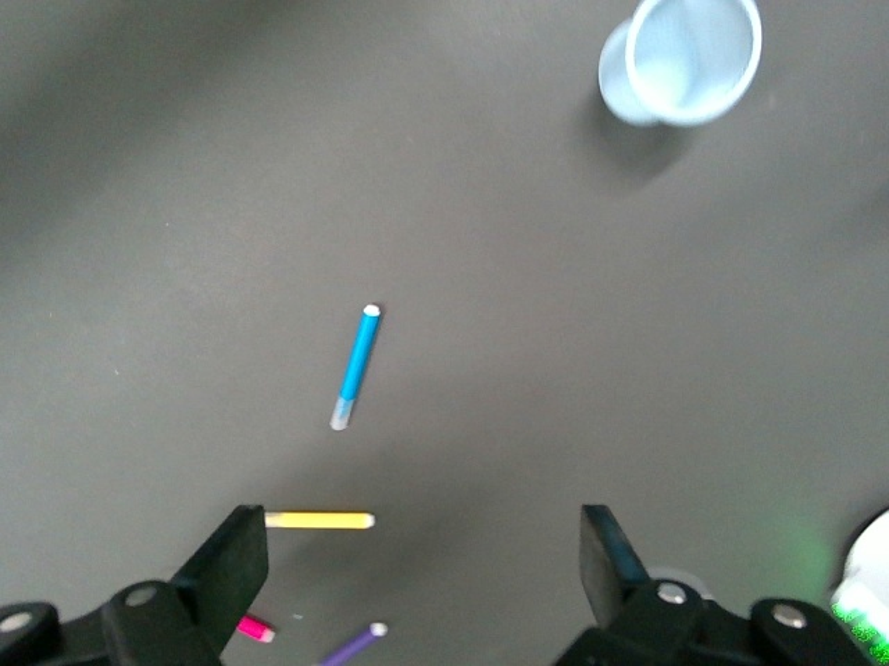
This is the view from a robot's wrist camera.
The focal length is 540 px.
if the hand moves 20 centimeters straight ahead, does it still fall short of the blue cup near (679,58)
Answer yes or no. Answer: Yes
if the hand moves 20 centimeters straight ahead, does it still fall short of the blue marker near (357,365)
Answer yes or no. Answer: Yes
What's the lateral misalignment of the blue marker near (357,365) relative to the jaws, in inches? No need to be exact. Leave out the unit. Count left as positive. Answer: 3
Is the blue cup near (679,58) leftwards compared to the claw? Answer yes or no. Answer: No
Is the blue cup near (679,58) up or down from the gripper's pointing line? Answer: up
